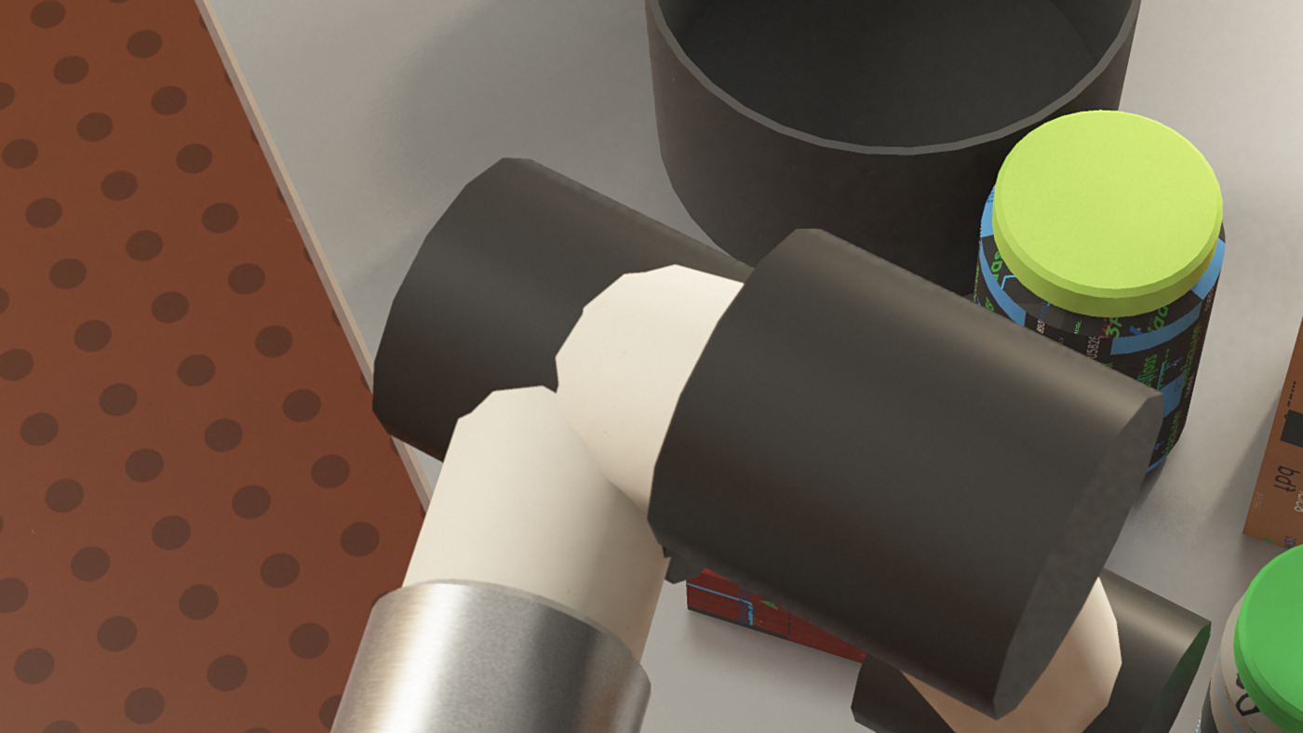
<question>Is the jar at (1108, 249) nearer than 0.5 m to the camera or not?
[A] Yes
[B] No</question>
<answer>[B] No</answer>
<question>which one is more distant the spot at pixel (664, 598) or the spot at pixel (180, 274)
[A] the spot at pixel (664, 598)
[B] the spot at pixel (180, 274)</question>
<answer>[B] the spot at pixel (180, 274)</answer>
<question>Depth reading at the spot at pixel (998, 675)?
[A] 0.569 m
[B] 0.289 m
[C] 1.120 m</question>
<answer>[A] 0.569 m</answer>
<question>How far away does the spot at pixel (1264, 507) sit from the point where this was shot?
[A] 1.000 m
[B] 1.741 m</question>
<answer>[A] 1.000 m</answer>
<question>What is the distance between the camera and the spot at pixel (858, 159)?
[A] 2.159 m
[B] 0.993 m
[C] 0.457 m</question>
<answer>[B] 0.993 m</answer>
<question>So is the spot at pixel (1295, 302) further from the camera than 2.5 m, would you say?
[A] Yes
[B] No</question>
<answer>[B] No</answer>
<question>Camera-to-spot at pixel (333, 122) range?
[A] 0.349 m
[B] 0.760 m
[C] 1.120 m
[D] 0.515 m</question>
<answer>[C] 1.120 m</answer>
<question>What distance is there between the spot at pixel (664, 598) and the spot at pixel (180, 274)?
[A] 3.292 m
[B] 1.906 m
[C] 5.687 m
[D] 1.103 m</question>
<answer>[D] 1.103 m</answer>
